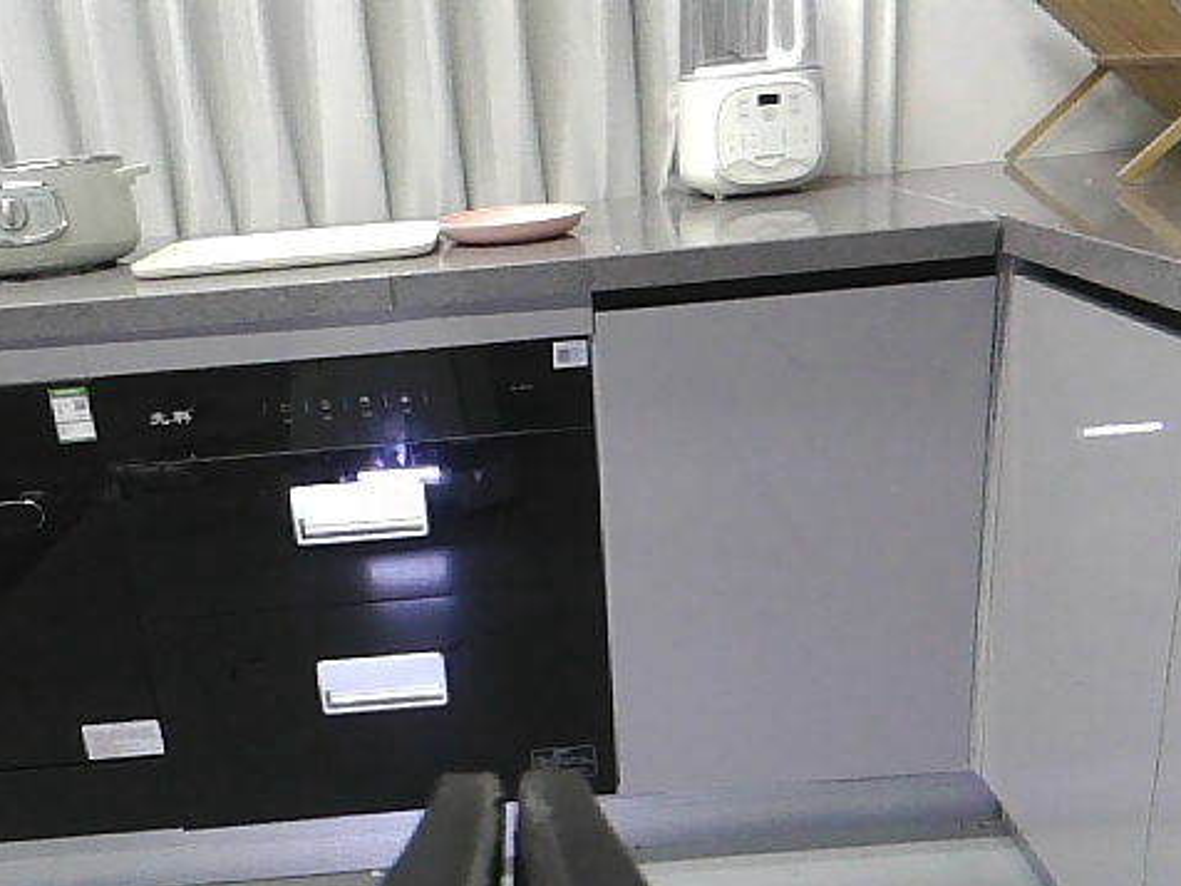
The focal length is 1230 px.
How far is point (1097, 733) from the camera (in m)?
1.252
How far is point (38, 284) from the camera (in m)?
1.537
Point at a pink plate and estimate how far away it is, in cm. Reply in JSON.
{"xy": [522, 222], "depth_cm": 151.5}
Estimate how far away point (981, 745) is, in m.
1.616
